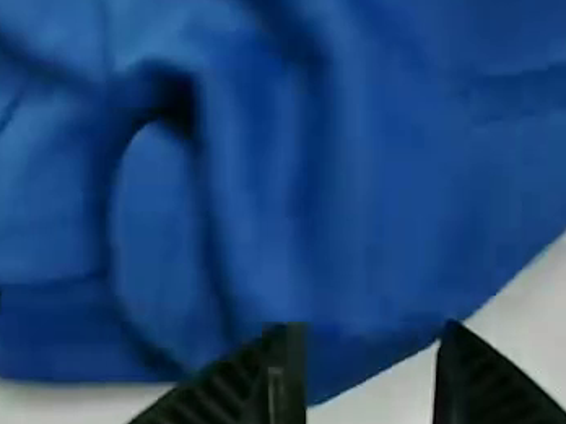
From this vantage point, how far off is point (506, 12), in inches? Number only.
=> 6.3
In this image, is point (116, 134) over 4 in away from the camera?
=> yep
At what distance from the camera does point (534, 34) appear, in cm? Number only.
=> 15.7
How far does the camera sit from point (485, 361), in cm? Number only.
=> 11.6
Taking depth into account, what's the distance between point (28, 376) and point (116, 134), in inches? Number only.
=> 2.5
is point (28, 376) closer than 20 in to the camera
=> yep
